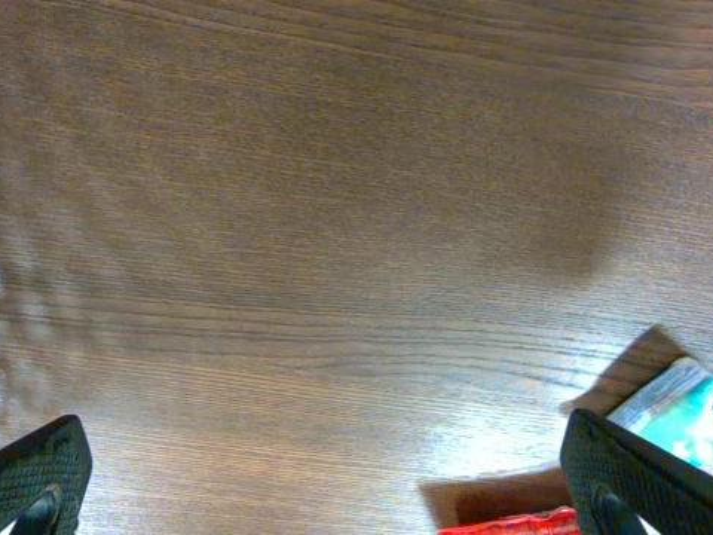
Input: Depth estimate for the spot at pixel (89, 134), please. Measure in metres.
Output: 0.23
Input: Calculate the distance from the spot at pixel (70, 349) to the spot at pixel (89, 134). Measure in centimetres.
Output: 12
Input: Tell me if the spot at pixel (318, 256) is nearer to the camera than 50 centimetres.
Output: yes
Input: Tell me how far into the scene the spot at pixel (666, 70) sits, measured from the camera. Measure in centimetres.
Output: 24
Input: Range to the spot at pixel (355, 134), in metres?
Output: 0.24
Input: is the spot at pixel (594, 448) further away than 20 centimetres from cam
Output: no
